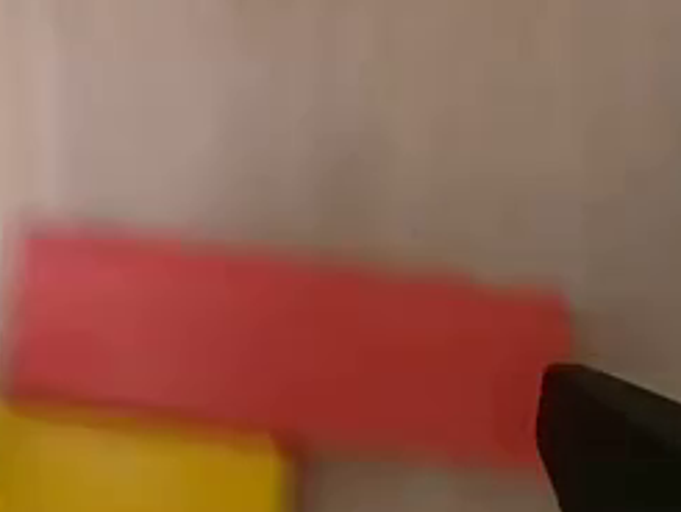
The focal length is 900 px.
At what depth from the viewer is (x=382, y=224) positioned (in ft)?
0.45

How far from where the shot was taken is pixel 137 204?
133 mm

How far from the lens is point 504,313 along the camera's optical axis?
0.13 meters

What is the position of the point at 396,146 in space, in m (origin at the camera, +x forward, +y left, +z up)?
(0.138, -0.008, 0.016)

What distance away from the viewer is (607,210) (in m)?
0.14

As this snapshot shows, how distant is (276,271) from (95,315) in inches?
0.99

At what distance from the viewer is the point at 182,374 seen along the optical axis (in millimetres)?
119

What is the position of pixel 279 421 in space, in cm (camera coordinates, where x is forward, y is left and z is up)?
(12.1, 0.8, -2.2)

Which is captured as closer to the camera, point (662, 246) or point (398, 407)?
point (398, 407)

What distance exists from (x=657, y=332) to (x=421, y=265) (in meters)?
0.04

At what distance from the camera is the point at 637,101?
14.3 centimetres

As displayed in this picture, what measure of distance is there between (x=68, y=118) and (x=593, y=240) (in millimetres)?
81

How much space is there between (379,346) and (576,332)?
34 mm

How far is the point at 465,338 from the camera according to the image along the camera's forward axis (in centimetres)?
12.5

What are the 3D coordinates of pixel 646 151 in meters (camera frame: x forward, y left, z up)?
(0.143, -0.044, 0.016)

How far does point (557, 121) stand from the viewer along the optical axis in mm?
142

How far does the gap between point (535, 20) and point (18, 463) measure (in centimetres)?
9.9

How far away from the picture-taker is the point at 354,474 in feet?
0.45

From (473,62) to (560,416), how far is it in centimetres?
5.7
